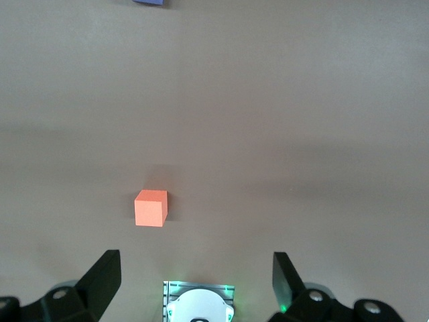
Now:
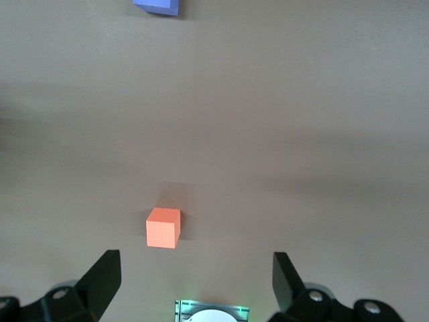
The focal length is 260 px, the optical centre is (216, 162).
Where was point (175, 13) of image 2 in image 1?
[161, 2]
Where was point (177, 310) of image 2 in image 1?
[165, 292]
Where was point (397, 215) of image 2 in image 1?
[367, 191]
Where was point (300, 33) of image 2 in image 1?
[275, 22]
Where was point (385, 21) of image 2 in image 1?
[349, 12]
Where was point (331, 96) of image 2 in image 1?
[305, 80]
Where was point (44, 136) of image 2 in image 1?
[33, 121]
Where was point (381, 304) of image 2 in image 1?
on the gripper
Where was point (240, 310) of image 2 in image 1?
[226, 289]
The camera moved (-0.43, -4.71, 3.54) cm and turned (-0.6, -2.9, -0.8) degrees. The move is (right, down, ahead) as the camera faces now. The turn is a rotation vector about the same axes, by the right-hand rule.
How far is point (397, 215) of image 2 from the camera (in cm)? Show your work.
In image 1: (367, 191)
Lens distortion: small
Without the rotation = (367, 191) rotated by (0.6, 2.9, 0.8) degrees = (385, 191)
Shift in y = 191 − 215 = -24 px
Pixels from centre = 191 − 162 = 29 px
Depth = (focal length × move down − pixels from centre × move ahead) ÷ shift = (260 × (-4.71) − 29 × 3.54) ÷ (-24) = (-1224.6 − 102.66) ÷ (-24) = -1327.26 ÷ (-24) = 55.3 cm
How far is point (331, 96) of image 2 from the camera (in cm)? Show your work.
In image 1: (305, 80)
Lens distortion: small
Without the rotation = (305, 80) rotated by (0.6, 2.9, 0.8) degrees = (321, 77)
Shift in y = 77 − 96 = -19 px
Pixels from centre = 77 − 162 = -85 px
Depth = (focal length × move down − pixels from centre × move ahead) ÷ shift = (260 × (-4.71) − (-85) × 3.54) ÷ (-19) = (-1224.6 − (-300.9)) ÷ (-19) = -923.7 ÷ (-19) = 48.6 cm
